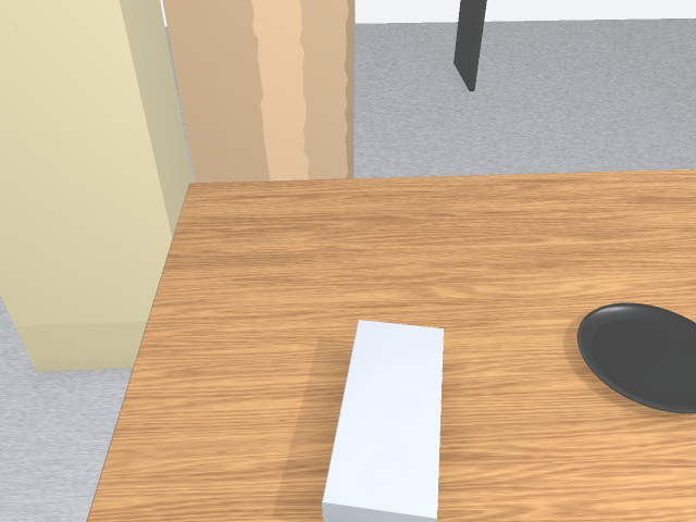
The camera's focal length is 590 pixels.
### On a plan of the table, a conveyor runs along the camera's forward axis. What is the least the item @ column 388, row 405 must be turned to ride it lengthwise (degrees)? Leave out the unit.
9

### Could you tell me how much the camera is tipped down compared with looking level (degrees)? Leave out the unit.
38

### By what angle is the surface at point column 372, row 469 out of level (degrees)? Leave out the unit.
0

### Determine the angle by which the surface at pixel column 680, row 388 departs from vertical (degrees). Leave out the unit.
90

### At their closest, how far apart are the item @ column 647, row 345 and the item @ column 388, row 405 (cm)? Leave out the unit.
14.6

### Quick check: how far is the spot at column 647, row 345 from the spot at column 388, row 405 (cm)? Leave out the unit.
31.3

